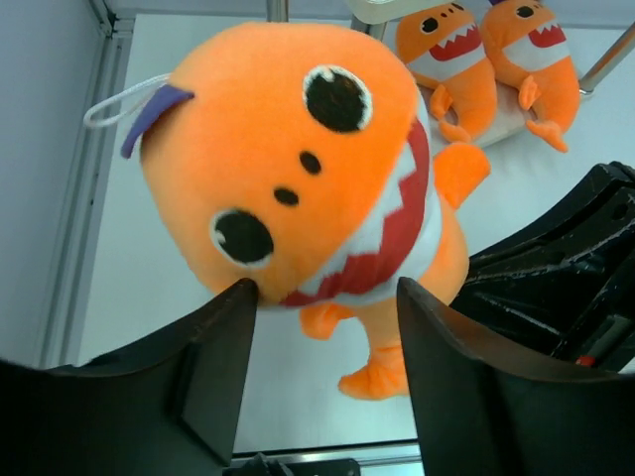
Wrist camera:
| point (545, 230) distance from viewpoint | 19.9 centimeters. |
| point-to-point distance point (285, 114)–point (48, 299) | 53.6 centimeters. |
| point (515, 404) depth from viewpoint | 5.4 centimeters. |
